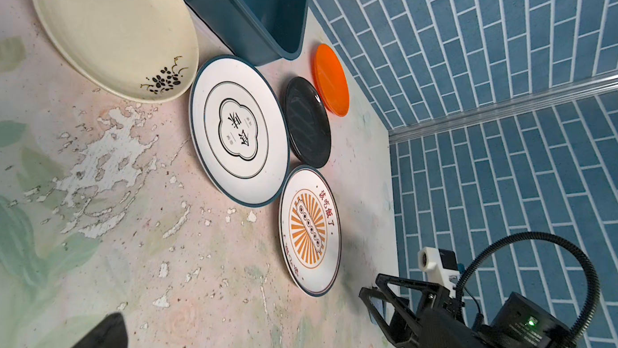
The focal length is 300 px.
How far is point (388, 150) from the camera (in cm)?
96.4
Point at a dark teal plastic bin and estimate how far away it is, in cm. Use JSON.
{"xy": [240, 4], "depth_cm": 32.2}
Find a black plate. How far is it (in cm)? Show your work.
Position in the image: (305, 115)
Edge pixels: (298, 77), (316, 168)
Size in the image = √((316 - 298)² + (168 - 77)²) = 93 px
True size ≈ 15.2 cm
Depth = focal length × true size / size in the image = 300 × 15.2 / 93 = 49.0 cm
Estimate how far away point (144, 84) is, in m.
0.29
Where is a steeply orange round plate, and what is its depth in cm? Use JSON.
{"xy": [329, 76], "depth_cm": 66.6}
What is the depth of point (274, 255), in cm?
40.2
